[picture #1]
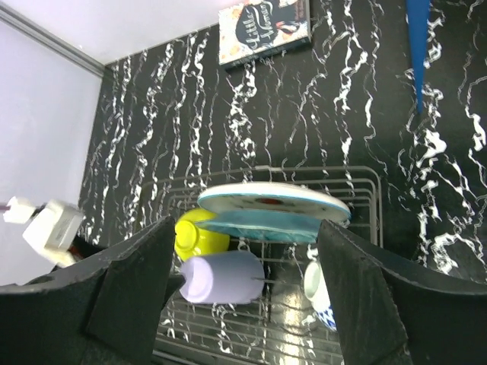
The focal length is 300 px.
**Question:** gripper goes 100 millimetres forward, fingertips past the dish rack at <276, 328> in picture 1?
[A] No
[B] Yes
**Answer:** [B]

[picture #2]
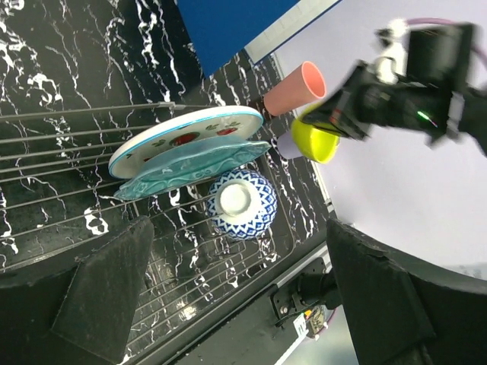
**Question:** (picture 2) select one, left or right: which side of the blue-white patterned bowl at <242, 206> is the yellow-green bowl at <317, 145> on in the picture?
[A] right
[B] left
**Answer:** [A]

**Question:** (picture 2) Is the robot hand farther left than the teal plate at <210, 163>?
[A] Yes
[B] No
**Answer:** [B]

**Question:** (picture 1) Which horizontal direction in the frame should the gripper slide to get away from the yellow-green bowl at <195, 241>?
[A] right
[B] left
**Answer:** [A]

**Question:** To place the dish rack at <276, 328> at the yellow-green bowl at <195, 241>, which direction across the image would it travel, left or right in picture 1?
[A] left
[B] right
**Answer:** [A]

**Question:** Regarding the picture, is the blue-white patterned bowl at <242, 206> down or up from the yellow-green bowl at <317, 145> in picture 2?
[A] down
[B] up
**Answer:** [A]

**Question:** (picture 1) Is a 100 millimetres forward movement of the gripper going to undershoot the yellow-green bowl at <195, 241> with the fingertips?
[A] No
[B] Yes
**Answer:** [B]

